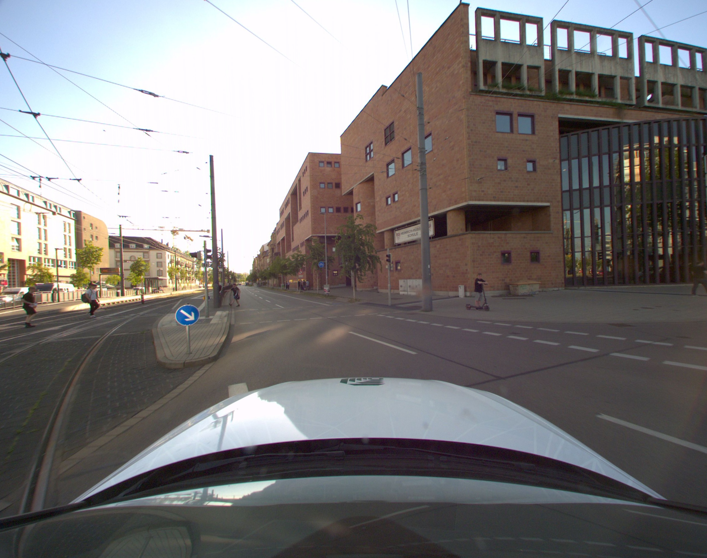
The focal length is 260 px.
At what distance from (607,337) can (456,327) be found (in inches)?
143

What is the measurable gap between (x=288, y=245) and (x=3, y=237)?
149 feet

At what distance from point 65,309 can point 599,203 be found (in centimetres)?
3939

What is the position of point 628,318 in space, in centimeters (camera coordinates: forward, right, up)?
(913, 931, -138)

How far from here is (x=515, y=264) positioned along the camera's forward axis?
742 inches

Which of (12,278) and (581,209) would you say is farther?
(12,278)

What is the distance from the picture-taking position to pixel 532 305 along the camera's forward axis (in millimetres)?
13343

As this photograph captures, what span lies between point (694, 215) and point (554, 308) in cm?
1684

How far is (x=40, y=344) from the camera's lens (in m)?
8.26

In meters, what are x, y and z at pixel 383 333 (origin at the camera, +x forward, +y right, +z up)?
(8.09, 0.77, -1.70)

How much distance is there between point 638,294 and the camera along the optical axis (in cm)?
1543

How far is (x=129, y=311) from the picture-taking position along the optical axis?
19.7 meters

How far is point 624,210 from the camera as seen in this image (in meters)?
18.9

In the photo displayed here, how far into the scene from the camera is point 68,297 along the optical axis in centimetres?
2458

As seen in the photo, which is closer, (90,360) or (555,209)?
(90,360)

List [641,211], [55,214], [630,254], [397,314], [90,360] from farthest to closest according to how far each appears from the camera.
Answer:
1. [55,214]
2. [630,254]
3. [641,211]
4. [397,314]
5. [90,360]

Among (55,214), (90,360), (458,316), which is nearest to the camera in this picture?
(90,360)

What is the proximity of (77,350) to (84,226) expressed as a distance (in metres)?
81.5

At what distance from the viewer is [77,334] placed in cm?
982

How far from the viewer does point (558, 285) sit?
19509mm

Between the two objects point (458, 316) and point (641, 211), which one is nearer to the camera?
point (458, 316)

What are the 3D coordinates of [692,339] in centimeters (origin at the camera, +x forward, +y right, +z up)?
(608, 768, -142)

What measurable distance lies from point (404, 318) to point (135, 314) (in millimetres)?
17283
